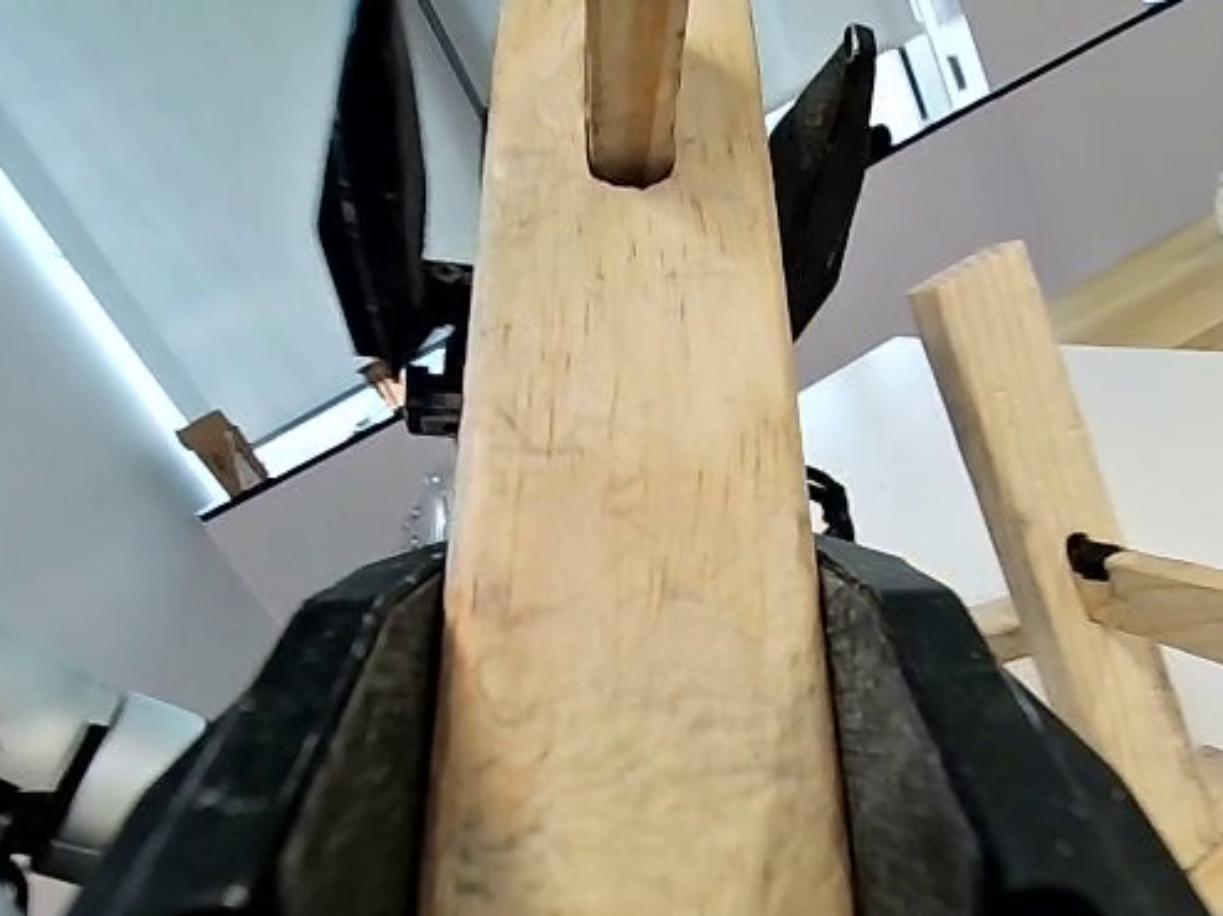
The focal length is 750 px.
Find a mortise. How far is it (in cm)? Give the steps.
Location: (637, 65)
Endpoints: (585, 51), (682, 51)
Apparent span = 682 − 585 = 97 px
Real span ≈ 1.1 cm
Distance = focal length × real span / apparent span = 750 × 1.1 / 97 = 8.5 cm
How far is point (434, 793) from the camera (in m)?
0.07
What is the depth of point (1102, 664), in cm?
24.6
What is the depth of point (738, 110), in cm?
10.8
